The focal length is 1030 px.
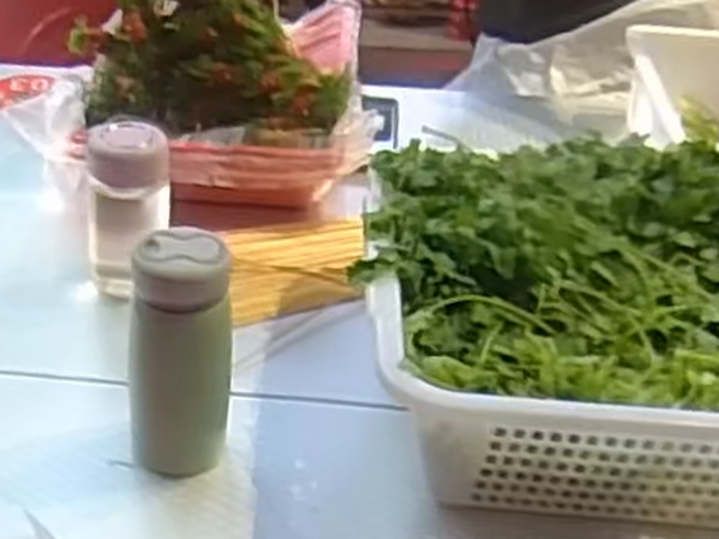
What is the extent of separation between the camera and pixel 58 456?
673mm

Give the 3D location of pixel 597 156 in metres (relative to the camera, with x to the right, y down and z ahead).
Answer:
(0.174, -0.083, 0.842)

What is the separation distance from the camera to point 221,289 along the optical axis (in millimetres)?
612

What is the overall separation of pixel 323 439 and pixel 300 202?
12.32 inches

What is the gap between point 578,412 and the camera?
2.036ft

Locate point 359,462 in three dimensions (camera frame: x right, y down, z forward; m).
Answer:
(-0.003, 0.132, 0.704)

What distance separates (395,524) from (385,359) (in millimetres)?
122

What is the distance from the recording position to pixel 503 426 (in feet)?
2.03

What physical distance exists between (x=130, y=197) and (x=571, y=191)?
0.33 m

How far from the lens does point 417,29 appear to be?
283.4 cm

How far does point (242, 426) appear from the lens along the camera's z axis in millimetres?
714

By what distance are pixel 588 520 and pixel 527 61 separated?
2.441 ft

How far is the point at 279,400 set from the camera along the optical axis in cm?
74.8

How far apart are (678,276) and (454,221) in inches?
6.78

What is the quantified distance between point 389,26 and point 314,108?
1.90 metres

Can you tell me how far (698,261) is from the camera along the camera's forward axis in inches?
31.19

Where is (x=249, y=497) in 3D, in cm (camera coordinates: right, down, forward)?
(-7.3, 14.8, 65.7)

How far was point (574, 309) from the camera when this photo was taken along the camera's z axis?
0.73m
